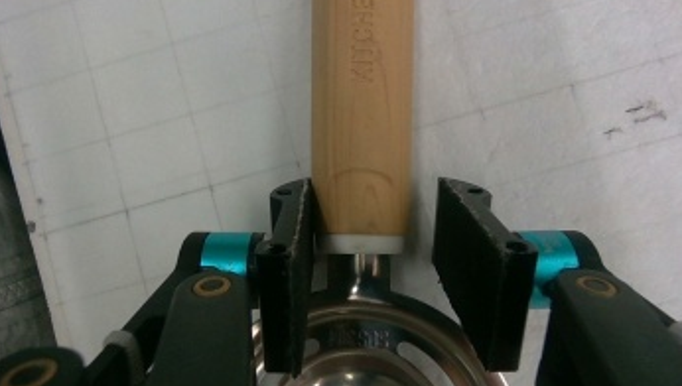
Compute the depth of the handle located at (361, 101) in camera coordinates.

87 mm.

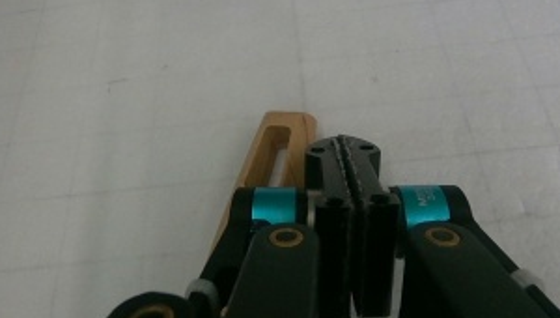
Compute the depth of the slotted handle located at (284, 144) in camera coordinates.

106 mm.

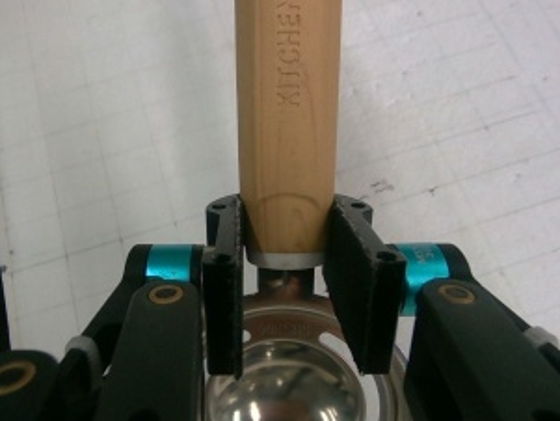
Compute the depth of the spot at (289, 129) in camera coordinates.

97 mm.

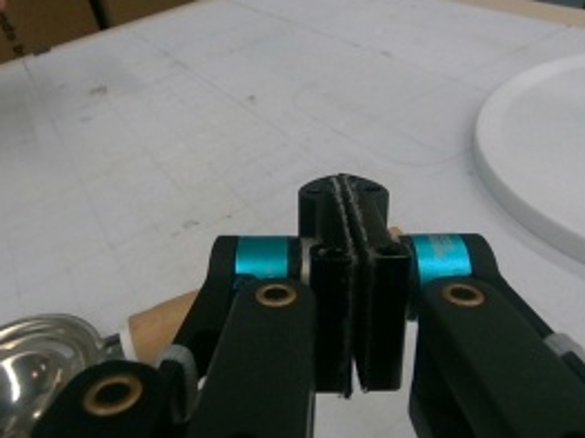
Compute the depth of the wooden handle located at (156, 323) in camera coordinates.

180 mm.

